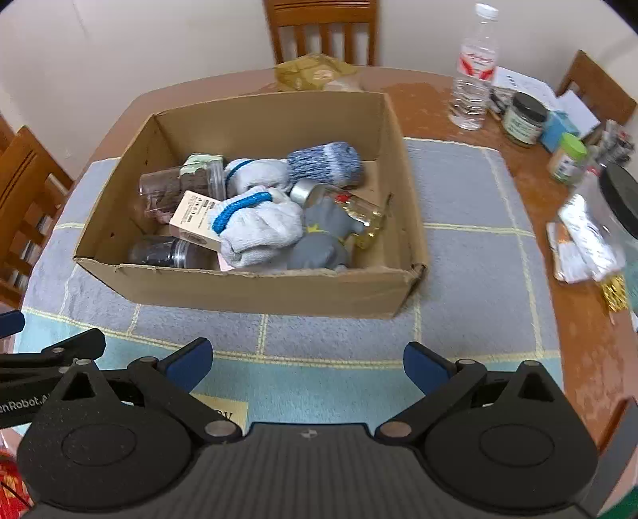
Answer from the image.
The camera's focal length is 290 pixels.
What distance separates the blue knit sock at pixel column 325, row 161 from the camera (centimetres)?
approx. 29.8 cm

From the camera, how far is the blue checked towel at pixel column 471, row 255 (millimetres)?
approx. 290 mm

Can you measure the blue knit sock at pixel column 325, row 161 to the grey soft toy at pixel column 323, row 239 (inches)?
approx. 5.1 in

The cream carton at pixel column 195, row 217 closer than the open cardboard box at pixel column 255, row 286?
no

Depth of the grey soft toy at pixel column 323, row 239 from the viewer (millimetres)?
approx. 211 mm

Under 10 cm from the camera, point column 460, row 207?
no

